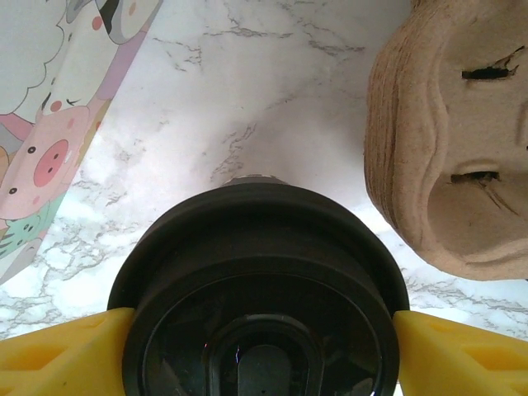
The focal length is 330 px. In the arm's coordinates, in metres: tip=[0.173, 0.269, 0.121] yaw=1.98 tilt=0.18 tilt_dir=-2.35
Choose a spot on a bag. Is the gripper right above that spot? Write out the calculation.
Bag: at (49, 107)
Spot straight below the gripper: (265, 324)
Error right in the picture: about -0.095 m
Error up in the picture: about 0.060 m
Picture right, in the arm's axes = (cos(yaw), sin(yaw)) = (cos(1.98), sin(1.98)) = (-0.398, 0.917)
Picture up, in the arm's axes = (-sin(yaw), cos(yaw)) = (-0.917, -0.398)
Move = error right * picture right + error up * picture up = -0.095 * (-0.398, 0.917) + 0.060 * (-0.917, -0.398) = (-0.017, -0.111) m
Target = tip + move = (0.173, 0.269) + (-0.017, -0.111) = (0.156, 0.158) m
Length of the move = sqrt((-0.017)^2 + (-0.111)^2) = 0.112 m
Lined up (within 0.02 m)? 0.112 >= 0.02, so no
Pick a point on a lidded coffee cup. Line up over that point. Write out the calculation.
Lidded coffee cup: at (264, 280)
Spot straight below the gripper: (265, 324)
Error right in the picture: about 0.000 m
Error up in the picture: about 0.018 m
Picture right, in the arm's axes = (cos(yaw), sin(yaw)) = (cos(1.98), sin(1.98)) = (-0.398, 0.917)
Picture up, in the arm's axes = (-sin(yaw), cos(yaw)) = (-0.917, -0.398)
Move = error right * picture right + error up * picture up = 0.000 * (-0.398, 0.917) + 0.018 * (-0.917, -0.398) = (-0.017, -0.007) m
Target = tip + move = (0.173, 0.269) + (-0.017, -0.007) = (0.156, 0.262) m
Length of the move = sqrt((-0.017)^2 + (-0.007)^2) = 0.018 m
Lined up before moving (within 0.02 m)? 0.018 < 0.02, so yes
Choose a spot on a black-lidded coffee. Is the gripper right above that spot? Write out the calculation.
Black-lidded coffee: at (262, 247)
Spot straight below the gripper: (265, 324)
Error right in the picture: about 0.000 m
Error up in the picture: about 0.027 m
Picture right, in the arm's axes = (cos(yaw), sin(yaw)) = (cos(1.98), sin(1.98)) = (-0.398, 0.917)
Picture up, in the arm's axes = (-sin(yaw), cos(yaw)) = (-0.917, -0.398)
Move = error right * picture right + error up * picture up = 0.000 * (-0.398, 0.917) + 0.027 * (-0.917, -0.398) = (-0.025, -0.011) m
Target = tip + move = (0.173, 0.269) + (-0.025, -0.011) = (0.148, 0.258) m
Length of the move = sqrt((-0.025)^2 + (-0.011)^2) = 0.027 m
Lined up (within 0.02 m)? 0.027 >= 0.02, so no
